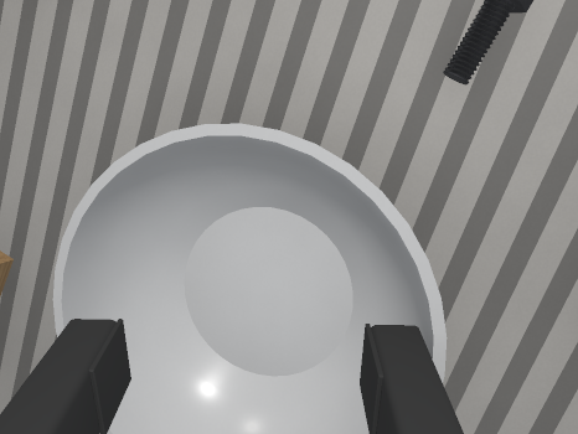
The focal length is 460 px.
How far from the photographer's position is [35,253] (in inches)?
7.16

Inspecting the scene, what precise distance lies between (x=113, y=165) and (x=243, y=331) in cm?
7.2

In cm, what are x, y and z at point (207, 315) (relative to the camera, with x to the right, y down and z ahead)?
(-2.9, 3.5, 16.3)

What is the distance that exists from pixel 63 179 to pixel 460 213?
14.1 cm

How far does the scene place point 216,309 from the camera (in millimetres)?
162

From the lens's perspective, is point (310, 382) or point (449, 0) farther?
point (310, 382)

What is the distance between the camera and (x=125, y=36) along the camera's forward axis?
158 millimetres

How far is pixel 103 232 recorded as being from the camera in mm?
141

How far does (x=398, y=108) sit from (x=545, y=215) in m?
0.053

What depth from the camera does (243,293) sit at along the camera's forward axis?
0.519ft

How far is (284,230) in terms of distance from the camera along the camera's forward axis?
151 mm

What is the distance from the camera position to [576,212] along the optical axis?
5.26 inches

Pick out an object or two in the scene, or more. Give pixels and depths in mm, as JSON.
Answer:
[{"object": "bolt", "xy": [490, 21], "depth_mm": 122}, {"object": "bowl", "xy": [243, 290], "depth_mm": 158}]

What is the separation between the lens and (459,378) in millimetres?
149

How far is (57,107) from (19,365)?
0.359ft

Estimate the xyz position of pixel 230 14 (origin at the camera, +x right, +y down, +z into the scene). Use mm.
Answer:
(-19, -65, 148)
